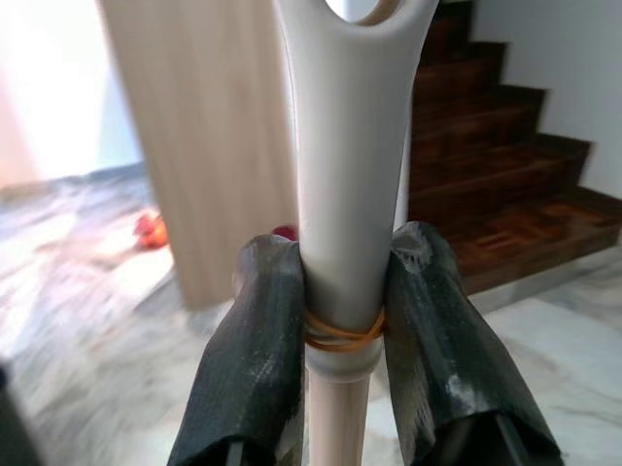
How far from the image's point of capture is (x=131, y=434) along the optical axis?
3.150ft

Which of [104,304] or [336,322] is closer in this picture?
[336,322]

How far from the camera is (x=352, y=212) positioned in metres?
0.074

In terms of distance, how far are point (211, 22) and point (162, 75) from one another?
188 mm

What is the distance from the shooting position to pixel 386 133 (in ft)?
0.226

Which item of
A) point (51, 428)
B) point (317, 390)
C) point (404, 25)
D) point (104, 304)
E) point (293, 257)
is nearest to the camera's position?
point (404, 25)

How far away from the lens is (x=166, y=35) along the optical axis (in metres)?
1.017

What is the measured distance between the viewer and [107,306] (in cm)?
143.2

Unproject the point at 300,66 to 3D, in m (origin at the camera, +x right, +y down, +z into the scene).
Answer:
(-0.002, -0.027, 0.065)

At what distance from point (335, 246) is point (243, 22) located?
114.5cm

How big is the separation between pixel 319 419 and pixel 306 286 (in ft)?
0.174

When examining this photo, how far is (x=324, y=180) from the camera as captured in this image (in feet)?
0.236

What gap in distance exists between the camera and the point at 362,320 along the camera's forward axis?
0.086 meters

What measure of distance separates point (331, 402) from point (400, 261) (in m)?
0.049

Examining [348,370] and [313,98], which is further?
[348,370]

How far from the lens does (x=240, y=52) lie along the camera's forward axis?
42.64 inches

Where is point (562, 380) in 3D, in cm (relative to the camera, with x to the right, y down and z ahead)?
(62.4, 37.2, 99.4)

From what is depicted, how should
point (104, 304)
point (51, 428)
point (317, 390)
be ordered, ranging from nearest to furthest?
1. point (317, 390)
2. point (51, 428)
3. point (104, 304)

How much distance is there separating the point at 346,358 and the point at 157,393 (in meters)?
1.129

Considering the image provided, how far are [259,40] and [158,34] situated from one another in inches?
10.26

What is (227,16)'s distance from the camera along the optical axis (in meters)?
1.038

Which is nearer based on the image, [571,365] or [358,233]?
[358,233]

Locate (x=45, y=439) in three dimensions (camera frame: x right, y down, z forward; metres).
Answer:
(-0.657, 0.505, 0.967)
